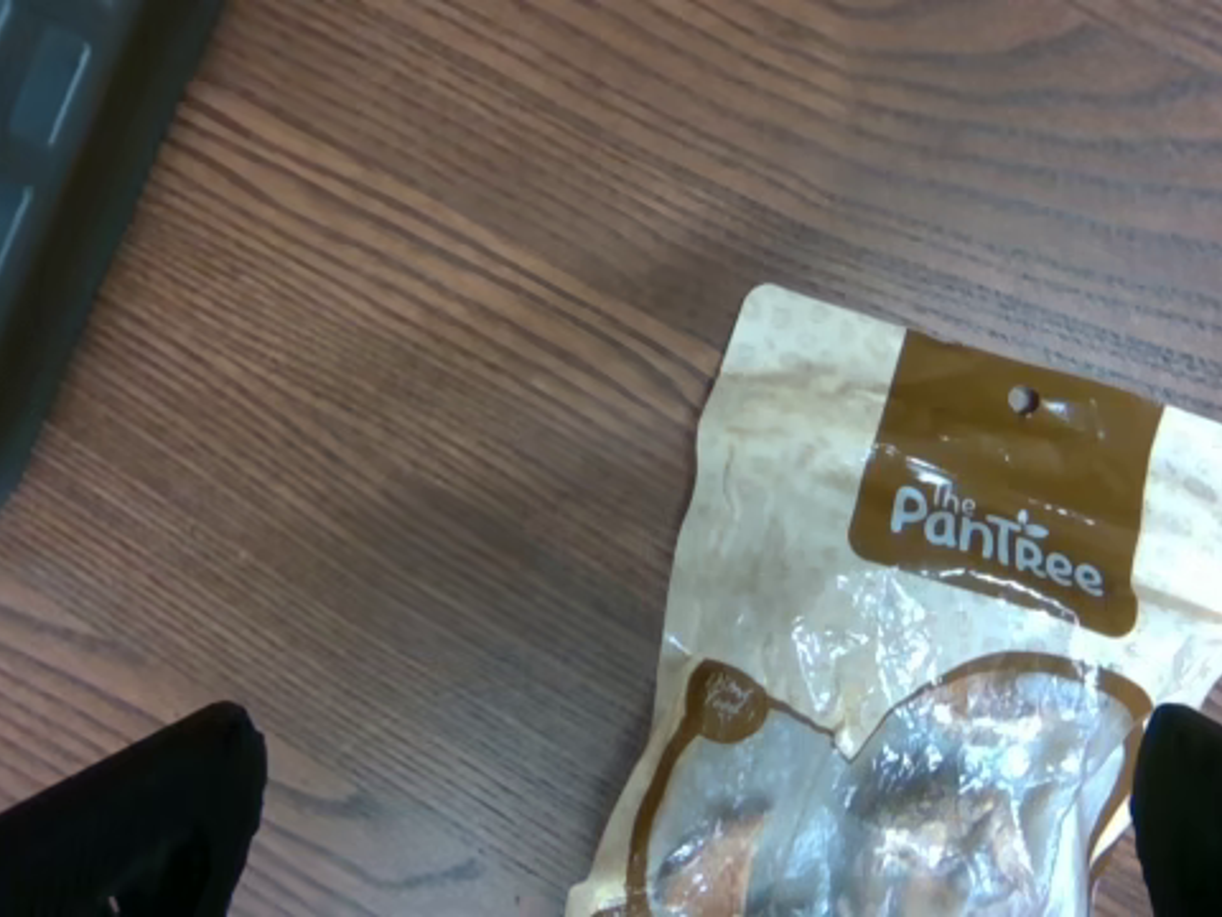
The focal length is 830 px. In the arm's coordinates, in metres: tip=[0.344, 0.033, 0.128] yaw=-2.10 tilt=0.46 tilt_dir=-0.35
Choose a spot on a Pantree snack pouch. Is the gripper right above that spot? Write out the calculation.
Pantree snack pouch: at (996, 548)
Spot straight below the gripper: (719, 589)
Error right in the image ≈ 0.067 m
Error up in the image ≈ 0.014 m
Image right, in the arm's axes = (cos(yaw), sin(yaw)) = (cos(-2.10), sin(-2.10)) = (-0.505, -0.863)
Image up, in the arm's axes = (-sin(yaw), cos(yaw)) = (0.863, -0.505)
Move = error right · image right + error up · image up = 0.067 · (-0.505, -0.863) + 0.014 · (0.863, -0.505) = (-0.022, -0.065) m
New position = tip + move = (0.344, 0.033) + (-0.022, -0.065) = (0.322, -0.032) m
Length of the move = √((-0.022)² + (-0.065)²) = 0.069 m
Lined up (within 0.02 m)? 0.069 ≥ 0.02, so no
